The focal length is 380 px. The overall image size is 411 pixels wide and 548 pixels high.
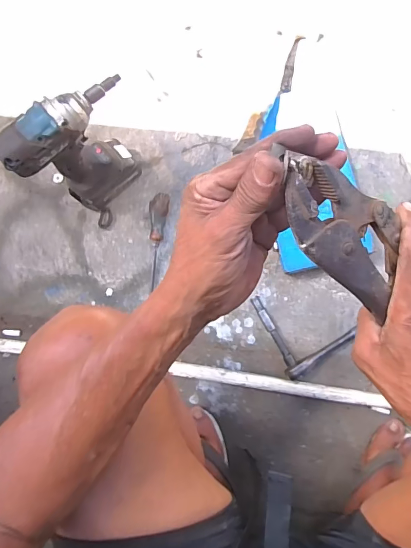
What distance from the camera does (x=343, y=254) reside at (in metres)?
0.249

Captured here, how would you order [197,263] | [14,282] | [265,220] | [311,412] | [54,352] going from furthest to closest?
[14,282], [311,412], [54,352], [265,220], [197,263]

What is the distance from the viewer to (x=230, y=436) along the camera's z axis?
0.655 meters

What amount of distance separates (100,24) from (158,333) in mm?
692

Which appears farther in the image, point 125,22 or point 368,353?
point 125,22

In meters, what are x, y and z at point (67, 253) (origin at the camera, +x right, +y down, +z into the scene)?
(-0.241, -0.042, 0.706)

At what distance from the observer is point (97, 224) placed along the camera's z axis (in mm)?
702

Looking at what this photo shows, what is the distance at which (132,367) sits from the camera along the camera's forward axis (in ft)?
0.971

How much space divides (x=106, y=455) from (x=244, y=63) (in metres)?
0.659

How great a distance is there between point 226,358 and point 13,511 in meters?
0.405

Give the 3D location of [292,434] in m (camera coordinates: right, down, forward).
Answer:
(0.143, 0.252, 0.648)

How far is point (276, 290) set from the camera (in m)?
0.666

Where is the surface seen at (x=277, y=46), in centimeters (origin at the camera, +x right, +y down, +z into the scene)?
(13.6, -43.3, 66.9)

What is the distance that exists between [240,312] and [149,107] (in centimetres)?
41.3

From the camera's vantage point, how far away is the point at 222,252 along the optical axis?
243 millimetres

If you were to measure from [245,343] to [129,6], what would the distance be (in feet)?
2.193

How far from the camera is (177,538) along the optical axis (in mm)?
410

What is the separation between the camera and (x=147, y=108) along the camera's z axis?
699 millimetres

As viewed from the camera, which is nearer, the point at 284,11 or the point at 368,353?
the point at 368,353

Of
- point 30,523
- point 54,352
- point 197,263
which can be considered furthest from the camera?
point 54,352

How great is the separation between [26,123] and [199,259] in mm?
342

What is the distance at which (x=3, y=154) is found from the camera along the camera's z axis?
46.0 centimetres

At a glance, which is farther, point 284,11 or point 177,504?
point 284,11
